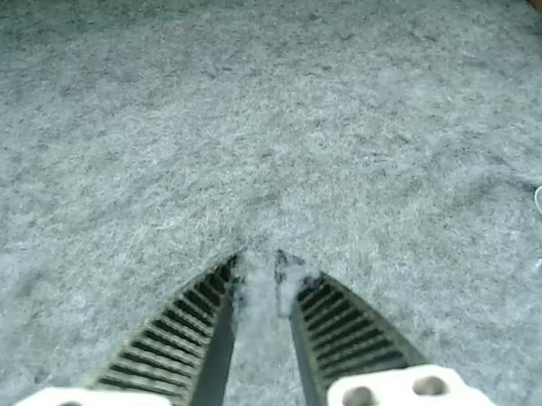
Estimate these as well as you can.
(1) quick check: the spot at (447,80) or the spot at (478,337) closer to cam? Answer in a sentence.
Solution: That's the spot at (478,337).
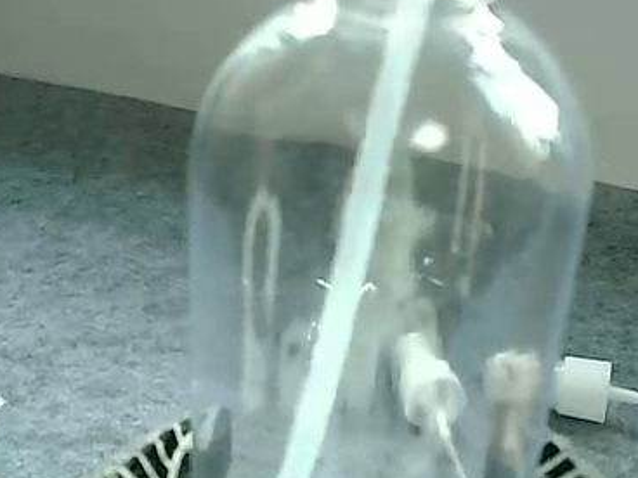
(2) quick check: the spot at (47,423) or the spot at (597,177) closer to cam? Answer in a sentence.
Solution: That's the spot at (47,423).
